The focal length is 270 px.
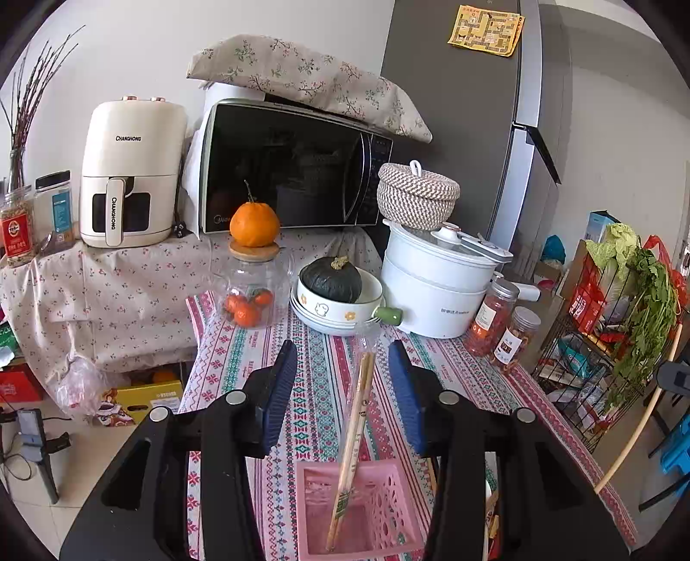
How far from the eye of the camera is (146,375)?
18.17 inches

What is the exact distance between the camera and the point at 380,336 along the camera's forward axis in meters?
0.472

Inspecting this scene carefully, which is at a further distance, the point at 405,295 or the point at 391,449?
the point at 405,295

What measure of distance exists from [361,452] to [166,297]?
46.1 centimetres

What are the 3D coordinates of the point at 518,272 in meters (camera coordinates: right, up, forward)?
(0.626, 0.033, 0.814)

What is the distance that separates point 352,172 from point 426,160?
29.9cm

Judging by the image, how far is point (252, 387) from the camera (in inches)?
3.26

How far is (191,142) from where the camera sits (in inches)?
17.99

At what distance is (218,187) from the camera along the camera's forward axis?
16.50 inches

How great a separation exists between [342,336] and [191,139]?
0.534m

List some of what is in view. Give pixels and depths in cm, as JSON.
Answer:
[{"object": "microwave", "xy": [293, 168], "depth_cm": 50.1}, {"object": "pink basket", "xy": [388, 496], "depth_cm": 15.4}, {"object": "grey fridge", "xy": [474, 108], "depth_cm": 57.1}, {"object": "white pot", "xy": [436, 276], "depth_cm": 42.3}, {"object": "air fryer", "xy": [133, 172], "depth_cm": 33.7}, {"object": "table", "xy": [327, 380], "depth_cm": 35.5}]

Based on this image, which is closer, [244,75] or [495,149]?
[244,75]

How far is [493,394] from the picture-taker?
36.8 cm

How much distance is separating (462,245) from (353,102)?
377mm

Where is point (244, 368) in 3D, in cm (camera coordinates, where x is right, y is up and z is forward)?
(-14.0, -12.0, 33.8)

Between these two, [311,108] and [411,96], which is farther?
[411,96]

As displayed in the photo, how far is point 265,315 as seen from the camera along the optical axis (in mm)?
458

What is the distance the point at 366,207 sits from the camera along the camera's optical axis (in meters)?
0.663
